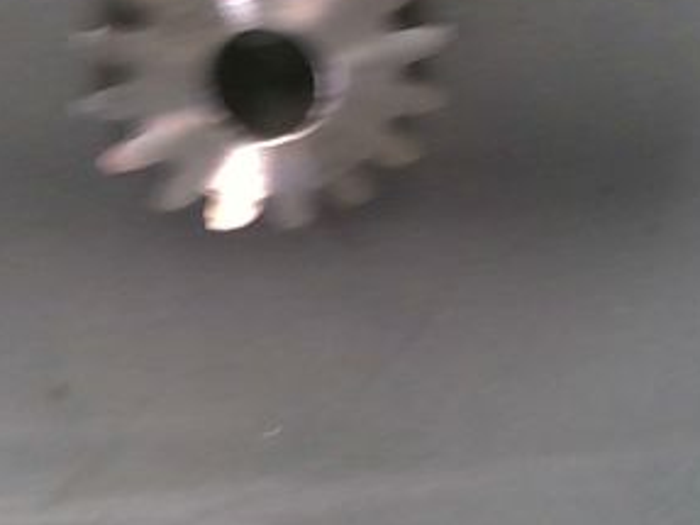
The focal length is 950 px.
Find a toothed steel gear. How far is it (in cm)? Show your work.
Location: (262, 81)
Edge pixels: (98, 67), (410, 67)
Apparent span = 410 - 98 = 312 px
Real span: about 3.6 cm
Depth = focal length * real span / apparent span = 950 * 3.6 / 312 = 11.0 cm
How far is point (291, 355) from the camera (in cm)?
16.8
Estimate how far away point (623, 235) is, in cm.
16.0
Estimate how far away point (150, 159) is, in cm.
11.3
